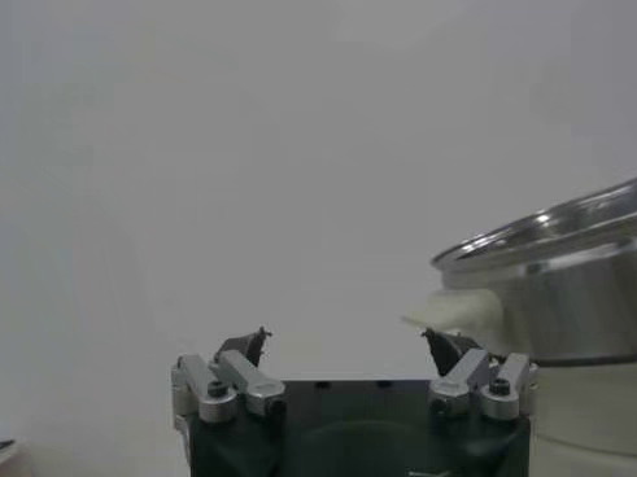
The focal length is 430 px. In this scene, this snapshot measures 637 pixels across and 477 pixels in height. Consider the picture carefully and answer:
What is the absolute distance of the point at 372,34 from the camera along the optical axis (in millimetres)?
621

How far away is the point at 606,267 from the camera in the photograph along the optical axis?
218mm

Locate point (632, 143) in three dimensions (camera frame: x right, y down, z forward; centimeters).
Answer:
(49.6, -15.0, 66.2)

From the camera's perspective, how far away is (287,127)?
1.998 ft

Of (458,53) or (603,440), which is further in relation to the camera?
(458,53)

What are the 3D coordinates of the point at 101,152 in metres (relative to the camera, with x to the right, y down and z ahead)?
(-0.298, -0.118, 0.588)

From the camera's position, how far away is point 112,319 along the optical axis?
0.591 m

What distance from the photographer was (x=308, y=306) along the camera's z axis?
61.3 cm

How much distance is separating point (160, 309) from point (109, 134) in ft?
0.824

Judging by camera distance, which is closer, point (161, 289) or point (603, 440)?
point (603, 440)

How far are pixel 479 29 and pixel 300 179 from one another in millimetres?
355

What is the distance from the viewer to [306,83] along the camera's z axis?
2.007 ft

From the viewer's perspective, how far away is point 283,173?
0.609 metres

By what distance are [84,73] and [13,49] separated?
3.80 inches

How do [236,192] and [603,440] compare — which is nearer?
[603,440]

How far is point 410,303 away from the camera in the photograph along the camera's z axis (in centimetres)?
62.5

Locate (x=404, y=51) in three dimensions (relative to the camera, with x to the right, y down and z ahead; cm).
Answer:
(12.6, -27.5, 62.5)

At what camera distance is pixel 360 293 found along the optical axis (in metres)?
0.619

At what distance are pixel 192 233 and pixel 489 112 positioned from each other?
0.474m

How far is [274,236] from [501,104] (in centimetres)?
39.6

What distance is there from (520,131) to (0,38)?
0.747 metres
